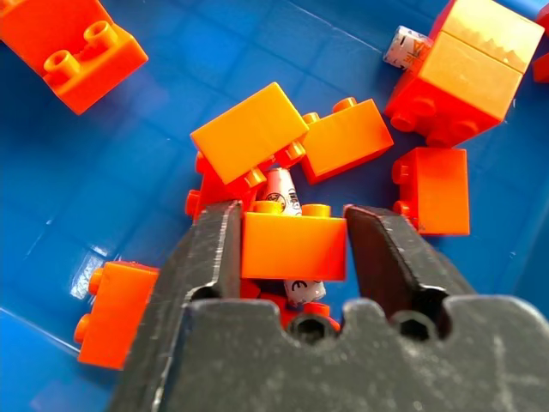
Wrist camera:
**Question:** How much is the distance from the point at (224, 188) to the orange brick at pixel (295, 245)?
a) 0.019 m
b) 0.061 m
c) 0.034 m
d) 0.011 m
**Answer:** c) 0.034 m

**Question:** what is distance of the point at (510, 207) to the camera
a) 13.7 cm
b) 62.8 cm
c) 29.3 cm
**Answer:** a) 13.7 cm

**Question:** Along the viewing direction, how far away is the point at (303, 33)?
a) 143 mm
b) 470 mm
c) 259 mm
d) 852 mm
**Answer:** a) 143 mm

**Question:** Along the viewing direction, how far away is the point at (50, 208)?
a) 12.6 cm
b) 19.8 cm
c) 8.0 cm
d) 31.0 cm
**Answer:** a) 12.6 cm

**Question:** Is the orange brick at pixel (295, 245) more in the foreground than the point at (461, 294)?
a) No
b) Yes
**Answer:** a) No

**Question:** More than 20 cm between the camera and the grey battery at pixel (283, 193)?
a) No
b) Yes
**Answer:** a) No

